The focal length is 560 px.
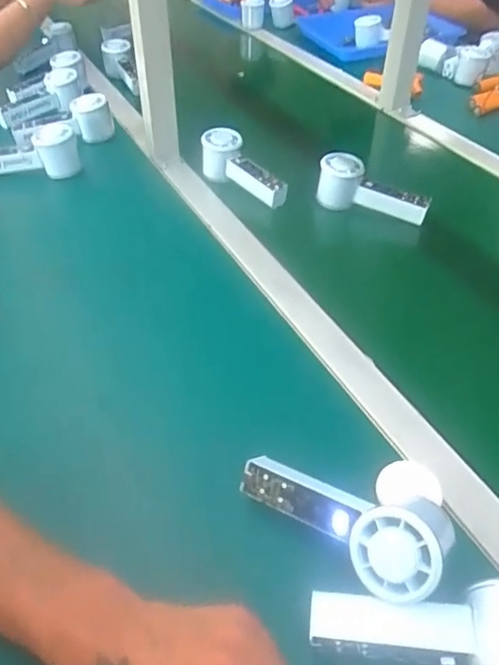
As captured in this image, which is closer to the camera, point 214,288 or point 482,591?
point 482,591

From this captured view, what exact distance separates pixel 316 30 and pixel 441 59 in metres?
0.313

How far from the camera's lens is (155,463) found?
39.59 inches

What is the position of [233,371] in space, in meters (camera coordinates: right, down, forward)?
(-0.025, 0.059, 0.886)

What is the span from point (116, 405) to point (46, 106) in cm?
52.7

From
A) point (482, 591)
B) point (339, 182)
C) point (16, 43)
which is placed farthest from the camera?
point (16, 43)

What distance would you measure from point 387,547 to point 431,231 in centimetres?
51.9

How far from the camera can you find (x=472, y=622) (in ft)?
1.133

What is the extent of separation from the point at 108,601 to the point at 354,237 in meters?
0.596

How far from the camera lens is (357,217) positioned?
770mm

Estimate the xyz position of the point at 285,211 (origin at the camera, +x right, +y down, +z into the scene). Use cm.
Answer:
(5.4, -18.3, 82.6)

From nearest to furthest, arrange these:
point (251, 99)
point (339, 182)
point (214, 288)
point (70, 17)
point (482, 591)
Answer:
1. point (482, 591)
2. point (339, 182)
3. point (214, 288)
4. point (70, 17)
5. point (251, 99)

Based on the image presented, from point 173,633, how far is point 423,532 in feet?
0.526

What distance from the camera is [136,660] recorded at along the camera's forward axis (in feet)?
1.009

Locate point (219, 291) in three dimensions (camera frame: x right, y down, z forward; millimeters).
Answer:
(-45, -64, 839)

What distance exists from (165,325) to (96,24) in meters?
0.705

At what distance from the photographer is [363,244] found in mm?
803

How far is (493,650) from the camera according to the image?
1.093ft

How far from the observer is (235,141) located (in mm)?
772

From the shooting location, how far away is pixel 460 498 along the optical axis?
17.88 inches

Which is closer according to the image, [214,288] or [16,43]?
[214,288]

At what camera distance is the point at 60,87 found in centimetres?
93.2

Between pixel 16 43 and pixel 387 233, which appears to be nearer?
pixel 387 233
